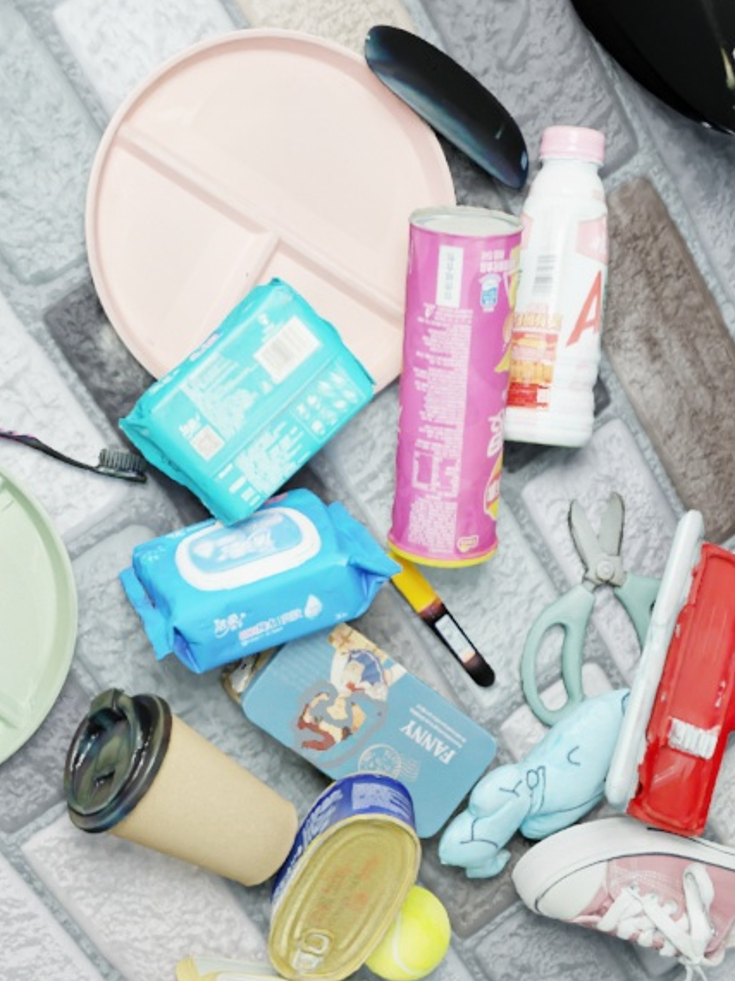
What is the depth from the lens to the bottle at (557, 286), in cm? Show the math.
Edge pixels: (575, 127), (545, 445)
Real size across the view ≈ 20.4 cm
Apparent size = √((575 − 545)² + (445 − 127)²) = 319 px
Focal length ≈ 1580 px
Depth = focal length × real size ÷ apparent size = 1580 × 20.4 ÷ 319 = 101.0 cm
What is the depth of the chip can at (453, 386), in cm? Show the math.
Edge pixels: (467, 206), (439, 567)
Real size across the view ≈ 22.3 cm
Apparent size = √((467 − 439)² + (567 − 206)²) = 362 px
Depth = focal length × real size ÷ apparent size = 1580 × 22.3 ÷ 362 = 97.3 cm
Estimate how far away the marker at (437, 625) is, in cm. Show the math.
Edge pixels: (390, 554), (493, 685)
Real size across the view ≈ 11.1 cm
Apparent size = √((493 − 390)² + (685 − 554)²) = 167 px
Depth = focal length × real size ÷ apparent size = 1580 × 11.1 ÷ 167 = 105.0 cm
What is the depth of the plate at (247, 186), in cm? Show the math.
Edge pixels: (86, 198), (456, 198)
Real size across the view ≈ 22.3 cm
Apparent size = 456 − 86 = 370 px
Depth = focal length × real size ÷ apparent size = 1580 × 22.3 ÷ 370 = 95.2 cm
